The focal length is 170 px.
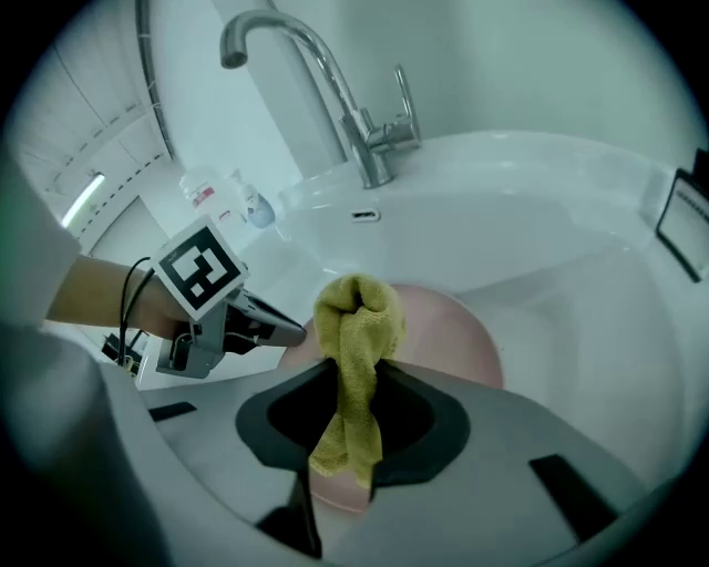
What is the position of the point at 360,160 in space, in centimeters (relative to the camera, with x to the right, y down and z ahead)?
(0.6, -16.9, 20.3)

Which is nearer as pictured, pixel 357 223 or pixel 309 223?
pixel 357 223

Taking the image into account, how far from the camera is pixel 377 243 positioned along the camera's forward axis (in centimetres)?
23.2

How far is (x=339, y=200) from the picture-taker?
248mm

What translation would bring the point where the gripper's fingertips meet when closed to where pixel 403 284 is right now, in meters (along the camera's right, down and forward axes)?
(0.075, -0.049, 0.126)

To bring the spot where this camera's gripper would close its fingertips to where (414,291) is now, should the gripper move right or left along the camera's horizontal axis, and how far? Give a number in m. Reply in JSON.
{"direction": "right", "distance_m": 0.085}

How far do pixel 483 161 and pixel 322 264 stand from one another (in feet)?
1.090

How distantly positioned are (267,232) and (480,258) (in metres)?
0.442

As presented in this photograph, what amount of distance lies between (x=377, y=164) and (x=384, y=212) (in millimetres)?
75

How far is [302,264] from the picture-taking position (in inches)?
16.08

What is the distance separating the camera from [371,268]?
262 millimetres

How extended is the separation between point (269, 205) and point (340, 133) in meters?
0.294

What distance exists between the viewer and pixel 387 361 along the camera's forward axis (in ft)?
0.308

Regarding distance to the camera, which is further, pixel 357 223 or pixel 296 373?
pixel 357 223

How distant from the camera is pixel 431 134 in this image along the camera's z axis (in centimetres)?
16.7

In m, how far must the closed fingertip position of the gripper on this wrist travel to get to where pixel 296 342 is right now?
0.128

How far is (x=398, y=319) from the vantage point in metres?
0.097

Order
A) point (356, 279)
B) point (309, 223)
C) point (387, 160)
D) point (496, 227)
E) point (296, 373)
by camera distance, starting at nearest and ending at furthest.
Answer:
point (296, 373), point (356, 279), point (496, 227), point (387, 160), point (309, 223)

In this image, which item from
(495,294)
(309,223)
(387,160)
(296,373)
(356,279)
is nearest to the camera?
(296,373)

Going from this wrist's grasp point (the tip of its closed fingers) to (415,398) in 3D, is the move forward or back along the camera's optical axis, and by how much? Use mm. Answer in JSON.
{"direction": "back", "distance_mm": 46}

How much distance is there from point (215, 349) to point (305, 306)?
8.09 inches

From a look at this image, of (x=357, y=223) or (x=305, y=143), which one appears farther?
(x=305, y=143)

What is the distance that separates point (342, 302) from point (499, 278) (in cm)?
16.3

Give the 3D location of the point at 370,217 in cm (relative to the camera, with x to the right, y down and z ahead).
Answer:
(2.0, -8.6, 21.6)

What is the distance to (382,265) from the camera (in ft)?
0.800

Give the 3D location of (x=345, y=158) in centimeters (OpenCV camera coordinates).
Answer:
(-3.4, -38.0, 45.1)

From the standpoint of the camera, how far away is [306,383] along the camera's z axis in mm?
69
